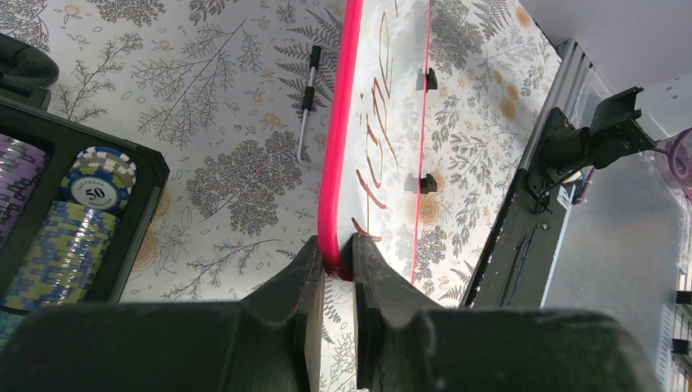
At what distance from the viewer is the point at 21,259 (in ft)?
0.692

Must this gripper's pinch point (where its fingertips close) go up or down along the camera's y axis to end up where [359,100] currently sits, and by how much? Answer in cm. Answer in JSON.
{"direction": "up", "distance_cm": 5.9}

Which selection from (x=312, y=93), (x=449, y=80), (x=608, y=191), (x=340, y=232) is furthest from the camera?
(x=608, y=191)

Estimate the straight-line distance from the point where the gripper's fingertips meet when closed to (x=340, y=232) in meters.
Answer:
0.026

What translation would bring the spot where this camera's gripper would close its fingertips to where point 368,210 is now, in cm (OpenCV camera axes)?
(1.2, -1.4, 1.7)

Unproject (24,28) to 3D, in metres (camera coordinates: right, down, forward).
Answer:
(-0.260, -0.138, 0.281)

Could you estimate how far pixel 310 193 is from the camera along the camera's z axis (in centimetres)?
37.6

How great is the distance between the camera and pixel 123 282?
0.249 metres

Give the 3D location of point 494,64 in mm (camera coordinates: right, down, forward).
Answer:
(246, -225, 582)

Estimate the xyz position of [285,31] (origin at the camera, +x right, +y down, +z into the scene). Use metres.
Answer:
(-0.071, -0.191, 0.397)

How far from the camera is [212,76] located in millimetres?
347

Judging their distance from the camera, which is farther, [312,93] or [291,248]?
[312,93]

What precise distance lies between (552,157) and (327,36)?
1.354ft

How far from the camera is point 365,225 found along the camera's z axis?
0.162 meters

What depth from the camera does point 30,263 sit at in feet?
0.683

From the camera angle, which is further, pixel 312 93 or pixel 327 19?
pixel 327 19

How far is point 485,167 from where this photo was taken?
1.711 ft

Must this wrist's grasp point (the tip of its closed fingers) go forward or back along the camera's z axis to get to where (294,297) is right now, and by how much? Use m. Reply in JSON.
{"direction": "back", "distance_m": 0.070}

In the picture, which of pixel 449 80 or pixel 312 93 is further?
pixel 449 80

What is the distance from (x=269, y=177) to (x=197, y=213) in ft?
0.255

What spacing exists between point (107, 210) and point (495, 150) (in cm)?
50.2

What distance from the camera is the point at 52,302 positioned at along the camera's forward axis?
0.682 ft

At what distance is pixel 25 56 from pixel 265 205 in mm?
214

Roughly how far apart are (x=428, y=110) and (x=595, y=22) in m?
0.495

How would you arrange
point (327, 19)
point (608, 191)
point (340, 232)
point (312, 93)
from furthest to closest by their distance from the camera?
point (608, 191) → point (327, 19) → point (312, 93) → point (340, 232)

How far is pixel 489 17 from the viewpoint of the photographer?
598 mm

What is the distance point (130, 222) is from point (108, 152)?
0.167ft
